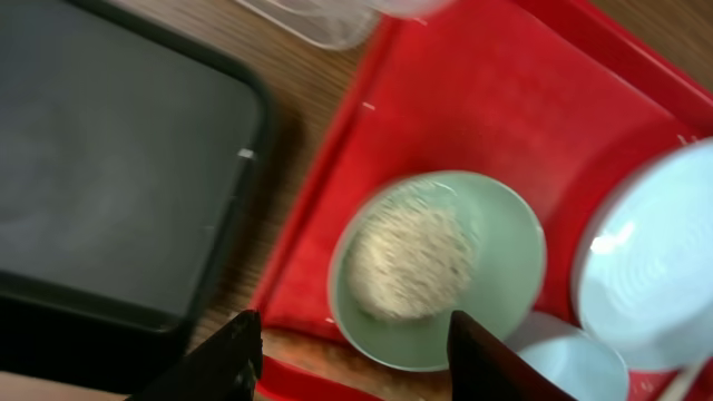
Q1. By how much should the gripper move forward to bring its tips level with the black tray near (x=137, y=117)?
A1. Around 11.7 centimetres to go.

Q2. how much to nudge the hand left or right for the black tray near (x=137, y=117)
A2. From here, 11.5 centimetres to the left.

